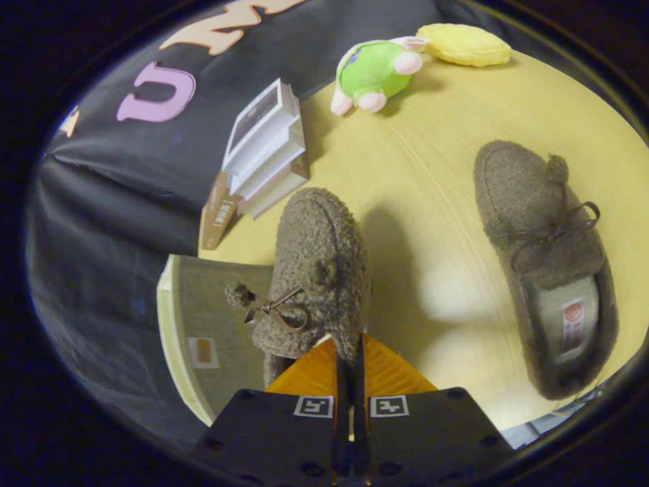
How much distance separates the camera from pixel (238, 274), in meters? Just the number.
0.290

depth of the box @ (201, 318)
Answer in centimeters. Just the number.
21.6

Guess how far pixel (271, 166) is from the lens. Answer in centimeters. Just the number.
34.9

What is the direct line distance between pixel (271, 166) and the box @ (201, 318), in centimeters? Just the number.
28.4

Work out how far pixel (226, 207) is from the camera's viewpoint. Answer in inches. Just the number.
18.0

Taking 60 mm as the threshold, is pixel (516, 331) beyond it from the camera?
Yep.

